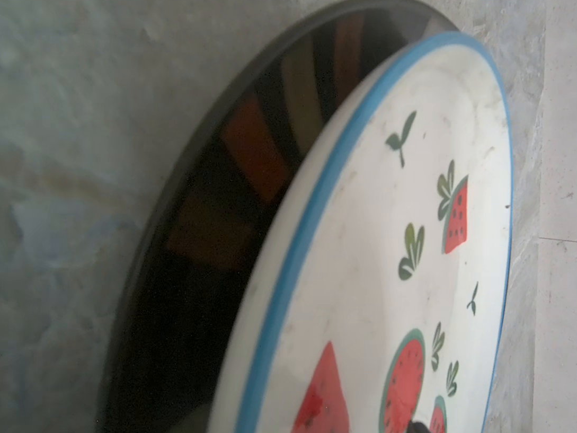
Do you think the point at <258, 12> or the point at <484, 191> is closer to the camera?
point at <258, 12>
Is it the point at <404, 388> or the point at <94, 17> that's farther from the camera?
point at <404, 388>
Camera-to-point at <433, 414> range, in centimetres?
15.6
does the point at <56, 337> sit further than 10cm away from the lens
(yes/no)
No
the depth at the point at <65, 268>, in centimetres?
7.9
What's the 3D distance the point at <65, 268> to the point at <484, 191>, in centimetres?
16.9
